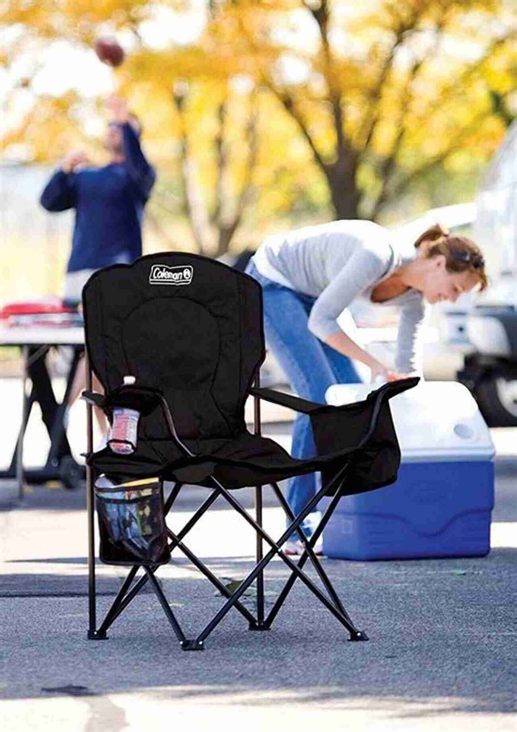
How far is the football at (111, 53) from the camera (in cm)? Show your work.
Edges: (95, 53), (124, 53)
True size ≈ 17.1 cm
Size in the image = 124 − 95 = 29 px
Focal length ≈ 2730 px
Depth = focal length × true size ÷ size in the image = 2730 × 17.1 ÷ 29 = 1609.8 cm
